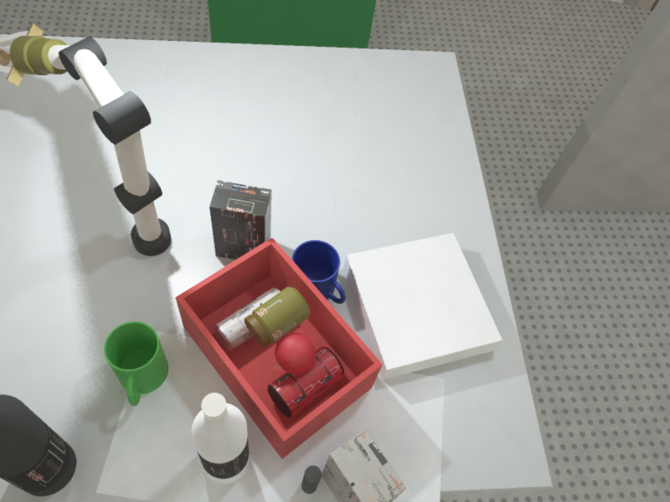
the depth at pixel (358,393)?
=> 104.9 centimeters
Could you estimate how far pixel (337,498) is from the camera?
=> 99.1 centimeters
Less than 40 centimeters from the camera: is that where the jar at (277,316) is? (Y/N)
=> N
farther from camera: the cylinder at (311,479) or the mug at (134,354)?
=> The mug
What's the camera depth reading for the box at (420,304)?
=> 114.2 centimeters
